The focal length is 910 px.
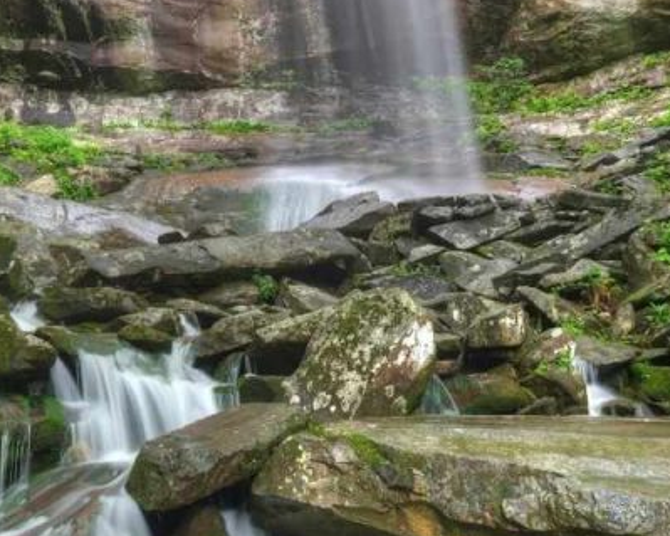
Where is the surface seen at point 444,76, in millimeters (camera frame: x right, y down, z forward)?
(2822, -4956, 23166)

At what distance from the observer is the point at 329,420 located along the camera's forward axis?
272 inches

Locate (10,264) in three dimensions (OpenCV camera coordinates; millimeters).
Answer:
(-3751, -50, 10558)

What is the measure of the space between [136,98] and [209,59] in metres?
2.12

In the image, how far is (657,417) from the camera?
25.1ft

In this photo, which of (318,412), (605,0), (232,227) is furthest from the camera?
(605,0)

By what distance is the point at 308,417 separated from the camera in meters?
6.77

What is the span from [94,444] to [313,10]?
17.8 metres

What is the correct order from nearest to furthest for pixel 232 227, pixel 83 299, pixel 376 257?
1. pixel 83 299
2. pixel 376 257
3. pixel 232 227

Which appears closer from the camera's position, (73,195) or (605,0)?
(73,195)

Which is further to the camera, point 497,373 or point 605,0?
point 605,0

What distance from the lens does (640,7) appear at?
826 inches

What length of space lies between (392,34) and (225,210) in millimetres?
9838

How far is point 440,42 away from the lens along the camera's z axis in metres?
23.3

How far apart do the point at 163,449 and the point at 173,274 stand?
4.73 meters

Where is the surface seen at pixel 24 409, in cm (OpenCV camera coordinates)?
(-253, 114, 755)

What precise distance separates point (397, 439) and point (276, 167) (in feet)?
43.6

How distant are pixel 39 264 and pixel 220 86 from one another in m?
12.5

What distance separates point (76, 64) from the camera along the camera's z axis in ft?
69.7

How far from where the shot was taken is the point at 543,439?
6.39 meters

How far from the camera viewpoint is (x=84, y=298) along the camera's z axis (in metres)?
9.85

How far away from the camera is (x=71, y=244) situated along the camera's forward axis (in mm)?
12345

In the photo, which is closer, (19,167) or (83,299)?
(83,299)
